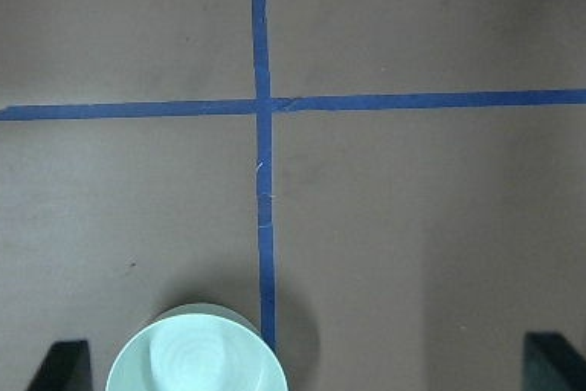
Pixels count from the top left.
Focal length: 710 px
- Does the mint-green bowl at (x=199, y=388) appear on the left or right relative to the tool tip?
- Left
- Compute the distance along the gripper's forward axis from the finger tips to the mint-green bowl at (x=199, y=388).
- 32.7 cm
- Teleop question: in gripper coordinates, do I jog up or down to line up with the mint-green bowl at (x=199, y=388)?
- Down
